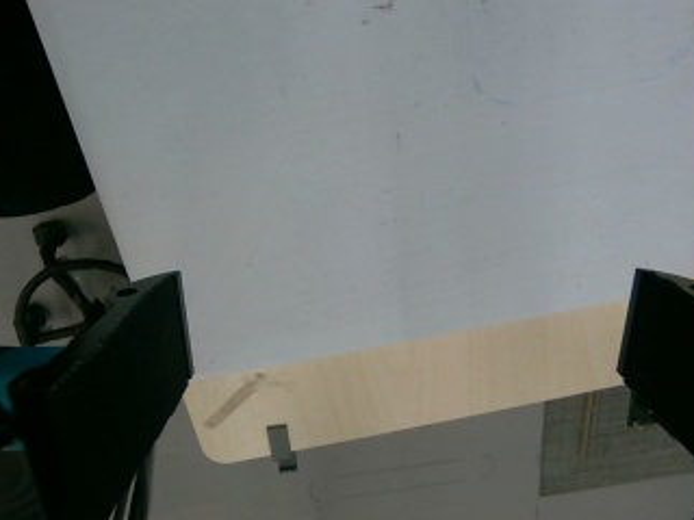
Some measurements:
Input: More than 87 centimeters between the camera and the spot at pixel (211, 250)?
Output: No
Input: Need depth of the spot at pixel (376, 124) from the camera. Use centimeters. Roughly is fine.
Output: 38 centimeters, roughly.
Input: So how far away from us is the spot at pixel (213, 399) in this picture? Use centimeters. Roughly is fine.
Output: 47 centimeters from the camera.
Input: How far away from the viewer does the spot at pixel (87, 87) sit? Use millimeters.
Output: I'd estimate 341 millimeters.
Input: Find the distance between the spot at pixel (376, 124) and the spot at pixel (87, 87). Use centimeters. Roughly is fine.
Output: Around 21 centimeters.
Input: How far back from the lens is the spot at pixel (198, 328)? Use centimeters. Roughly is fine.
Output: Roughly 43 centimeters.
